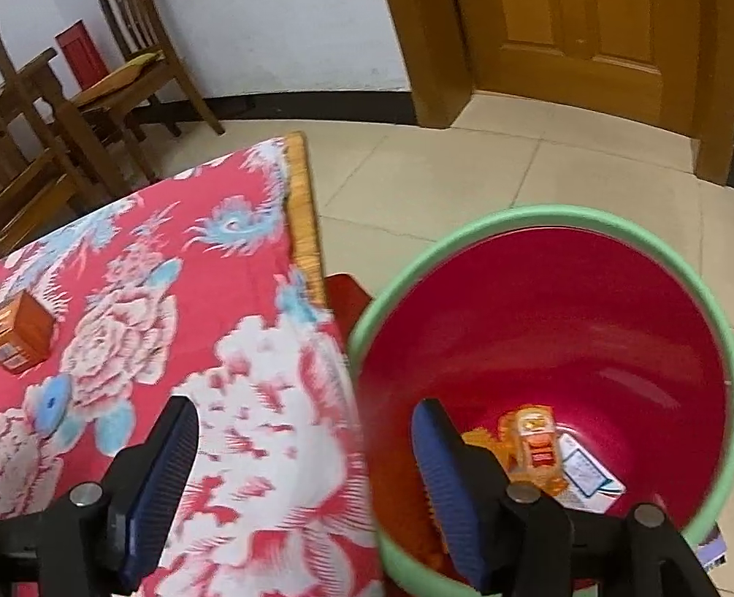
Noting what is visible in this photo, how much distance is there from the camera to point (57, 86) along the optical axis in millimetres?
1005

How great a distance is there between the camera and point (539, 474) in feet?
1.203

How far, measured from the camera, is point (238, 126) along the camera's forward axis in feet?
5.862

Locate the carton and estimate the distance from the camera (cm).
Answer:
(17,333), 26.3 cm

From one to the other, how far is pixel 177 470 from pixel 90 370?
0.233 m

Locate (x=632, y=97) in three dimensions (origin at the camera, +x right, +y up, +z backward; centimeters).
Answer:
(83.8, 59.8, -110.4)

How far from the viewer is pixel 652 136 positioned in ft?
3.606

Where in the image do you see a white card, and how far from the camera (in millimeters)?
[590,468], 374 millimeters

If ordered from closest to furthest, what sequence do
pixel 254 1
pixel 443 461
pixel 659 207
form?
pixel 443 461 → pixel 659 207 → pixel 254 1

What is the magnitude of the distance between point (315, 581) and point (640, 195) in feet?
3.797

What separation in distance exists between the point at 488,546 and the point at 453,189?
1.161 meters

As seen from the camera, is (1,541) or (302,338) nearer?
(1,541)

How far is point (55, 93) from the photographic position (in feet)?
3.299

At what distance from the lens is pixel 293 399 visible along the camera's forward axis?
8.69 inches

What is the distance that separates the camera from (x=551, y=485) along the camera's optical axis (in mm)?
368

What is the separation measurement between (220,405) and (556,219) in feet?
0.782

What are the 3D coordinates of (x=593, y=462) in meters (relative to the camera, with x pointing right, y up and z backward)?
(0.224, -0.157, -0.377)

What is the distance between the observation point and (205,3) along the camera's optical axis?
1.355 metres

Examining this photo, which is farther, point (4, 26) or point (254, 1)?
point (4, 26)
